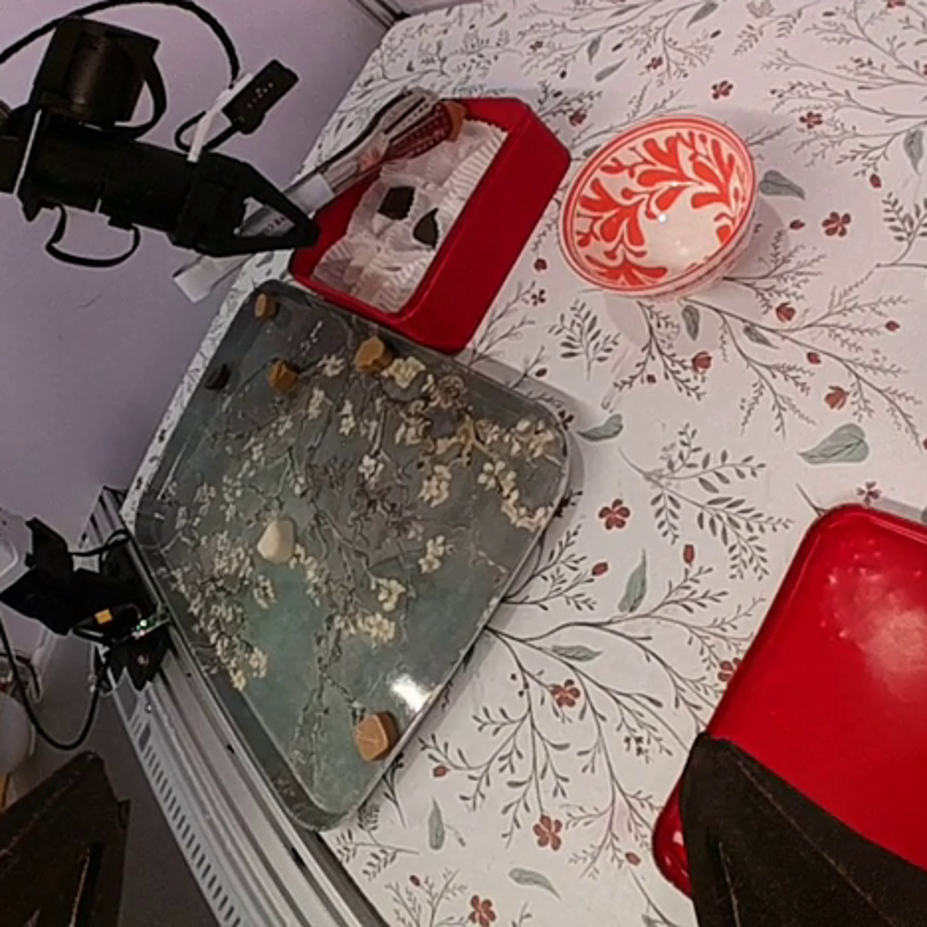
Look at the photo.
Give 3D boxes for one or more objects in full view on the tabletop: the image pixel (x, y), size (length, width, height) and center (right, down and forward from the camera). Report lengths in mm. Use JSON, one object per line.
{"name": "red and white bowl", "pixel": [664, 208], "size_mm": [117, 108, 59], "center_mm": [116, -128, 345]}

